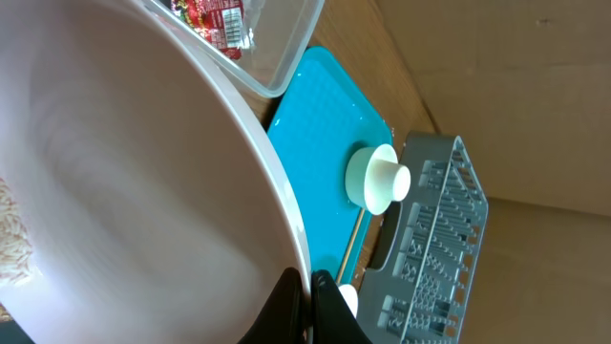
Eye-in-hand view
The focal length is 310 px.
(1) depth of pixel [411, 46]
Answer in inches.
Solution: Looks like 23.3 in.
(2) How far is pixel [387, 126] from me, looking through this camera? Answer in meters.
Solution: The camera is 0.576 m from pixel [387, 126].
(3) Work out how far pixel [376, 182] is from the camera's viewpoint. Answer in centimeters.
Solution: Roughly 49.3 cm.
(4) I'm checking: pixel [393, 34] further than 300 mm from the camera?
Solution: yes
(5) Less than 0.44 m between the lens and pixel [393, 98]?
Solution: no
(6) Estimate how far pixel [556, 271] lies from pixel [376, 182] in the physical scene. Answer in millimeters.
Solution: Straight line: 869 mm.
